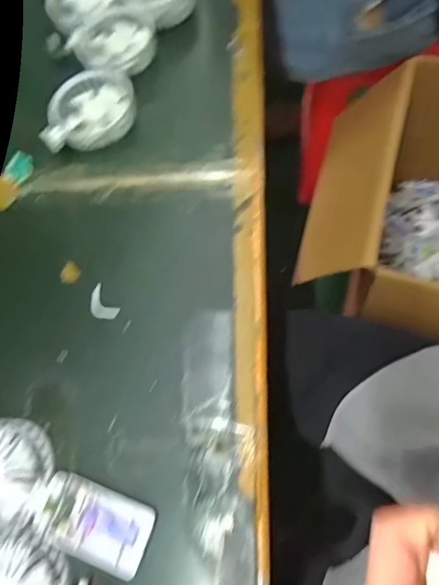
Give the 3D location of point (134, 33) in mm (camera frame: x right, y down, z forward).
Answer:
(-101, -309, 512)

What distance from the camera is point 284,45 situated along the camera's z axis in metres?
0.78

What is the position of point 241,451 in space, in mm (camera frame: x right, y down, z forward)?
(18, 135, 365)

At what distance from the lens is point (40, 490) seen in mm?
357

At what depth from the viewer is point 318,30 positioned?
0.73m

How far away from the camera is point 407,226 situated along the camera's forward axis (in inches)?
37.61

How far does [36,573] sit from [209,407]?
0.600ft

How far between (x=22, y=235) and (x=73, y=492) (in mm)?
261

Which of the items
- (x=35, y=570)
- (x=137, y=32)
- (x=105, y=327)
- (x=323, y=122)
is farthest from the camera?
(x=323, y=122)

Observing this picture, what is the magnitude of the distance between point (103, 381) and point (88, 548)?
13.4 cm

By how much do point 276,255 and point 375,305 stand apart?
1.865ft

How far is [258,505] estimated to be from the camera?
0.36 meters

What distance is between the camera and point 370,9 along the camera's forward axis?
663mm

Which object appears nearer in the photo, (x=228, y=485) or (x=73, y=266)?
(x=228, y=485)

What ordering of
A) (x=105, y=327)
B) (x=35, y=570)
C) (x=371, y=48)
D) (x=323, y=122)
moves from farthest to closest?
(x=323, y=122) → (x=371, y=48) → (x=105, y=327) → (x=35, y=570)

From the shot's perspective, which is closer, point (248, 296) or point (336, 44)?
point (248, 296)

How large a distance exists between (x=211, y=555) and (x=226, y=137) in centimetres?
39.5

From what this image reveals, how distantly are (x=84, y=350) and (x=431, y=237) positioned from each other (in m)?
0.74

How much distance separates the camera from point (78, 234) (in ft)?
1.47

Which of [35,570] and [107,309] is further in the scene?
[107,309]

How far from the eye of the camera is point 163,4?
1.635ft

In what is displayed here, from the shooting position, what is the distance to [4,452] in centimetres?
35.8

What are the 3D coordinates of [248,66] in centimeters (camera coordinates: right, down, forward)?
(3.3, -25.5, 48.5)
